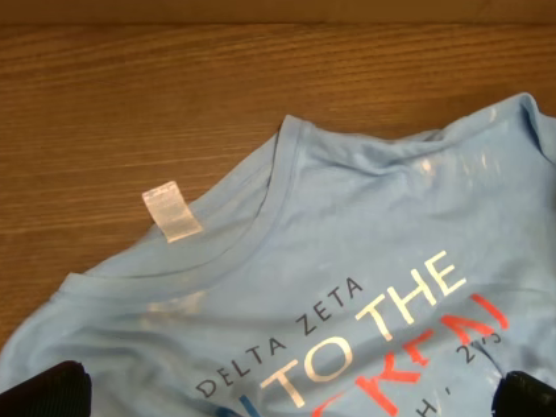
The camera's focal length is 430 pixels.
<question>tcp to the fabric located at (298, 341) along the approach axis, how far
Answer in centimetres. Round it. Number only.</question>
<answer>18</answer>
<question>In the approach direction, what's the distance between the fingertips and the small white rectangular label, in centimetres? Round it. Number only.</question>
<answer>23</answer>
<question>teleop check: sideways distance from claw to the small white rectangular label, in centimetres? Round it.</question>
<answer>10 to the left</answer>
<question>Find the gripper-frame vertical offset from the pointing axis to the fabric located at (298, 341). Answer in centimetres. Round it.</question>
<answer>14 down</answer>
